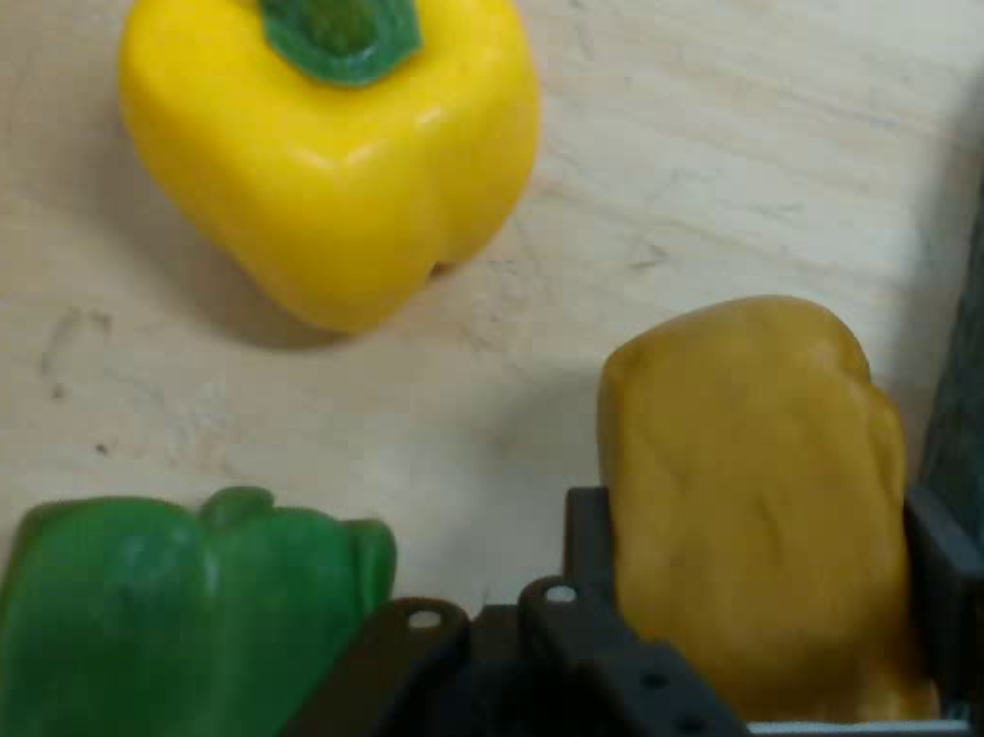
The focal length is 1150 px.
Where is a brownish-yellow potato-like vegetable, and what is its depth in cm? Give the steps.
Pixel: (751, 441)
Edge pixels: (616, 535), (903, 500)
Apparent span = sqrt((903 - 616)**2 + (535 - 500)**2) = 289 px
True span ~ 4.3 cm
Distance = focal length * true span / apparent span = 1150 * 4.3 / 289 = 17.1 cm
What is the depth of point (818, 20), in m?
0.31
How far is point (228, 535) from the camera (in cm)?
18.6
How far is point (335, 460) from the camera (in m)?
0.25
